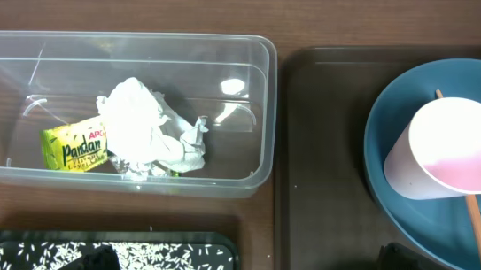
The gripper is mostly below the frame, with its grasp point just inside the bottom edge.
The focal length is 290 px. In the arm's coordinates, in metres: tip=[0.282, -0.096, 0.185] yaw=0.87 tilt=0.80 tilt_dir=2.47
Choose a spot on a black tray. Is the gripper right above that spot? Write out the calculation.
Black tray: pixel (334, 227)
Where the gripper would land: (251, 259)
Offset right in the picture ~ 0.081 m
Offset up in the picture ~ 0.029 m
Picture right, in the arm's axes = (cos(yaw), sin(yaw)) = (cos(0.87), sin(0.87)) = (0.645, 0.764)
Picture up, in the arm's axes = (-sin(yaw), cos(yaw)) = (-0.764, 0.645)
Move = offset right * picture right + offset up * picture up = 0.081 * (0.645, 0.764) + 0.029 * (-0.764, 0.645) = (0.030, 0.081) m
New position = tip + move = (0.282, -0.096) + (0.030, 0.081) = (0.312, -0.015) m
Distance to move = sqrt(0.030**2 + 0.081**2) = 0.086 m
Lined up (within 0.02 m)? 0.086 >= 0.02, so no
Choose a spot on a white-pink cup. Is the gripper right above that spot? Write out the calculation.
White-pink cup: pixel (453, 156)
Where the gripper would land: (251, 259)
Offset right in the picture ~ 0.181 m
Offset up in the picture ~ 0.087 m
Picture right, in the arm's axes = (cos(yaw), sin(yaw)) = (cos(0.87), sin(0.87)) = (0.645, 0.764)
Picture up, in the arm's axes = (-sin(yaw), cos(yaw)) = (-0.764, 0.645)
Move = offset right * picture right + offset up * picture up = 0.181 * (0.645, 0.764) + 0.087 * (-0.764, 0.645) = (0.050, 0.194) m
New position = tip + move = (0.282, -0.096) + (0.050, 0.194) = (0.332, 0.098) m
Distance to move = sqrt(0.050**2 + 0.194**2) = 0.200 m
Lined up (within 0.02 m)? 0.200 >= 0.02, so no
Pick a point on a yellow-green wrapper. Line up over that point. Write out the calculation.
Yellow-green wrapper: pixel (73, 142)
Where the gripper would land: (251, 259)
Offset right in the picture ~ -0.192 m
Offset up in the picture ~ 0.116 m
Picture right, in the arm's axes = (cos(yaw), sin(yaw)) = (cos(0.87), sin(0.87)) = (0.645, 0.764)
Picture up, in the arm's axes = (-sin(yaw), cos(yaw)) = (-0.764, 0.645)
Move = offset right * picture right + offset up * picture up = -0.192 * (0.645, 0.764) + 0.116 * (-0.764, 0.645) = (-0.212, -0.072) m
New position = tip + move = (0.282, -0.096) + (-0.212, -0.072) = (0.070, -0.168) m
Distance to move = sqrt((-0.212)**2 + (-0.072)**2) = 0.224 m
Lined up already (within 0.02 m)? 0.224 >= 0.02, so no
